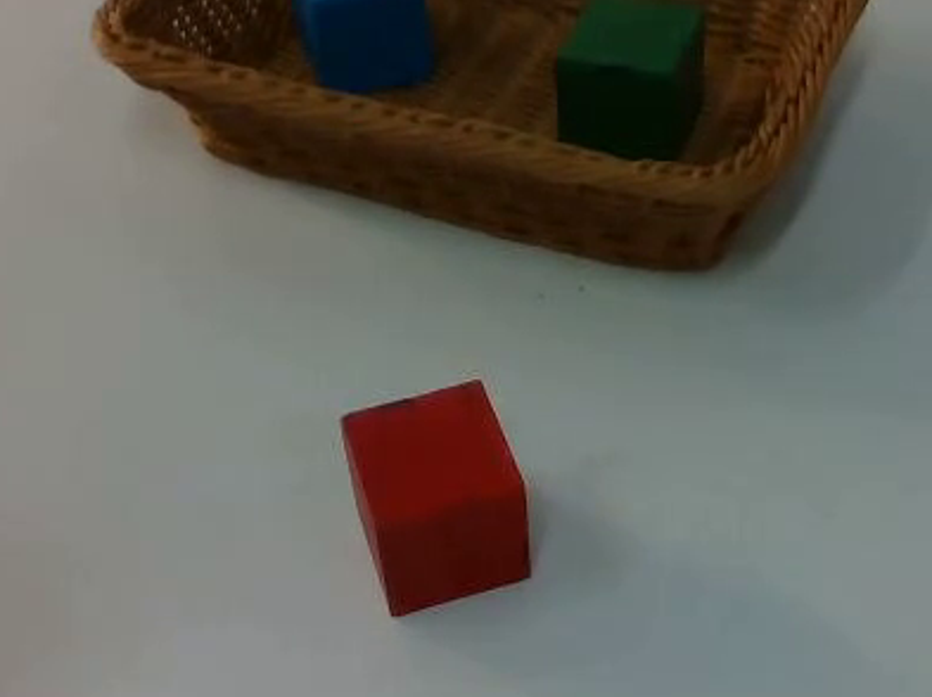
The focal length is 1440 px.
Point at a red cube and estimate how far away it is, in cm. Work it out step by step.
Pixel: (435, 494)
Edge pixels: (412, 395), (469, 594)
Apparent size = sqrt((469 - 412)^2 + (594 - 395)^2) = 207 px
Real size: about 6.7 cm
Depth = focal length * real size / apparent size = 1440 * 6.7 / 207 = 46.6 cm
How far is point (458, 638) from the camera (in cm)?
46.5
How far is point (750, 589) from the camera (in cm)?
47.4
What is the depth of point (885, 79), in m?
0.66
